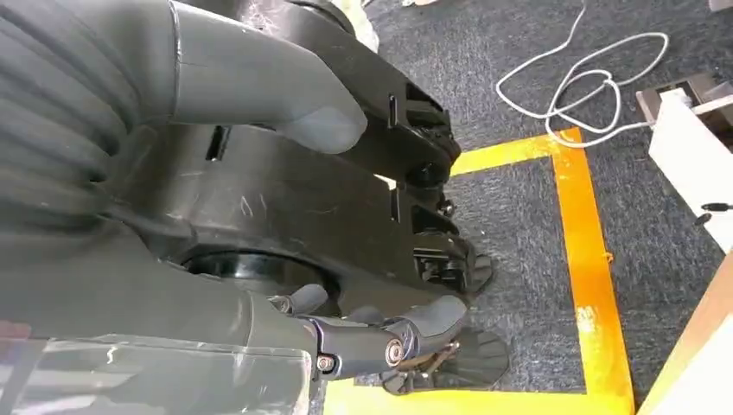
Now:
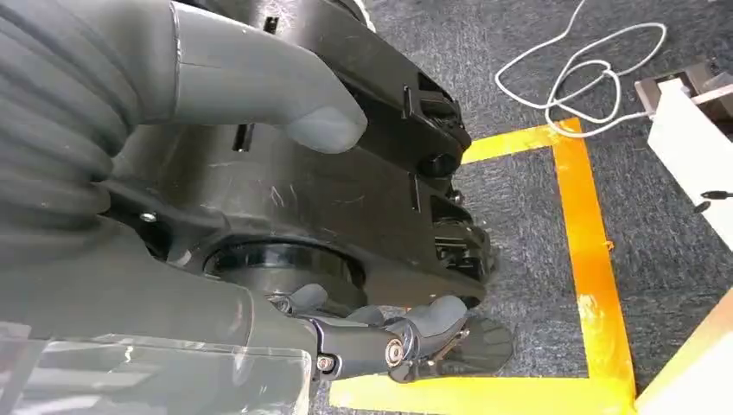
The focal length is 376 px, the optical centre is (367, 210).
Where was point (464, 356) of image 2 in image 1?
[459, 369]
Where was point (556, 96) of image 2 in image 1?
[556, 105]
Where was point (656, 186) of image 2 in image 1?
[657, 197]
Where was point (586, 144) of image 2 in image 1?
[586, 154]
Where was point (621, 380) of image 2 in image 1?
[620, 397]
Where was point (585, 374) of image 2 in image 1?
[583, 390]
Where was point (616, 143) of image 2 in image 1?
[617, 153]
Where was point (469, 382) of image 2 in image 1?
[464, 396]
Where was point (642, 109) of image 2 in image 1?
[643, 119]
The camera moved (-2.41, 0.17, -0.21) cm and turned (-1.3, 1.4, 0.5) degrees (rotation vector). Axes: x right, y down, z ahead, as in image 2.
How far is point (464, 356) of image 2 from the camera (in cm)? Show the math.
Match in image 1: (459, 369)
Lens distortion: small
Corrected for the turn = (459, 369) rotated by (1.3, -1.4, -0.5) degrees = (450, 357)
Shift in x = 450 - 464 = -14 px
Pixels from centre = 450 - 367 = 83 px
Depth = (focal length * move right - pixels from centre * move ahead) / shift = (376 * (-2.41) - 83 * (-0.21)) / (-14) = (-906.16 - (-17.43)) / (-14) = -888.73 / (-14) = 63.5 cm
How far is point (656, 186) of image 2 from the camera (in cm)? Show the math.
Match in image 1: (657, 197)
Lens distortion: small
Corrected for the turn = (657, 197) rotated by (1.3, -1.4, -0.5) degrees = (643, 186)
Shift in x = 643 - 656 = -13 px
Pixels from centre = 643 - 367 = 276 px
Depth = (focal length * move right - pixels from centre * move ahead) / shift = (376 * (-2.41) - 276 * (-0.21)) / (-13) = (-906.16 - (-57.96)) / (-13) = -848.2 / (-13) = 65.2 cm
